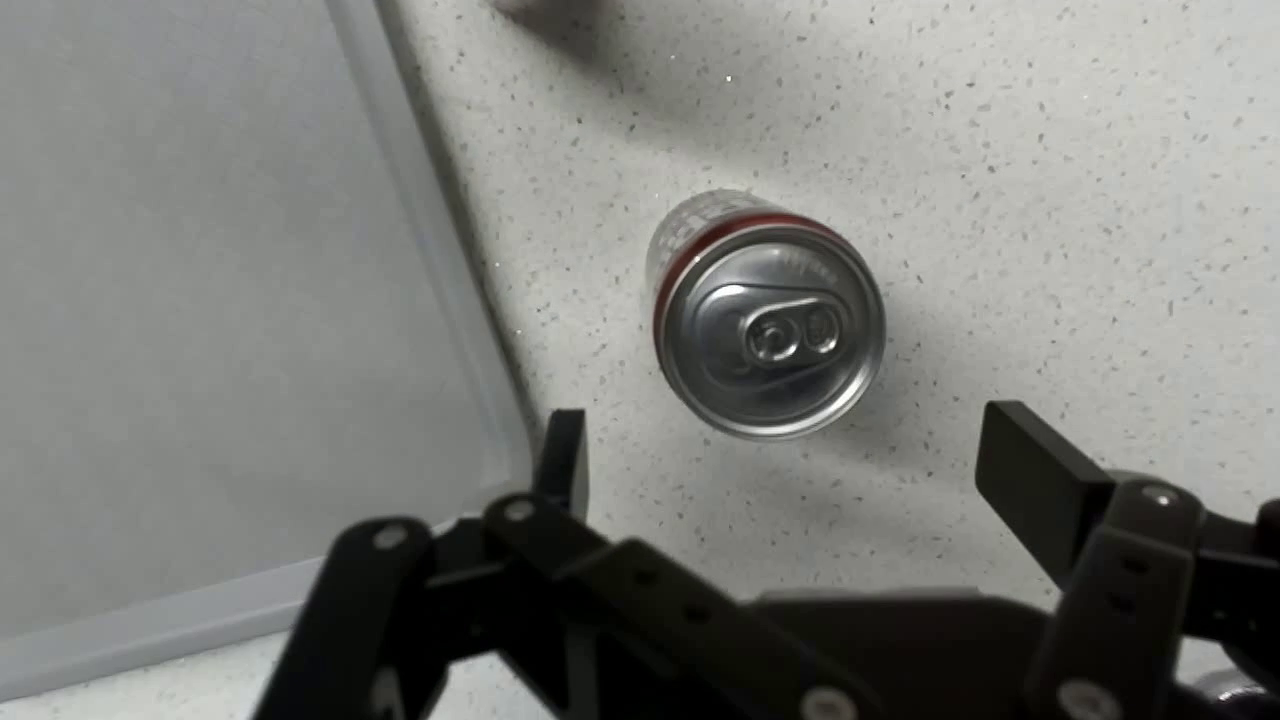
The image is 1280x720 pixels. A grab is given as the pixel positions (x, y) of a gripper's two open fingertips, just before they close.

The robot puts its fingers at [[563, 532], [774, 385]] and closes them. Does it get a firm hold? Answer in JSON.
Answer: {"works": false, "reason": "finger_hits_object"}

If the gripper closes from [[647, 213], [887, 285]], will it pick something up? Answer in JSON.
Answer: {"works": true}

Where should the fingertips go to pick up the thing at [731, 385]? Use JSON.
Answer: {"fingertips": [[642, 388], [867, 219]]}

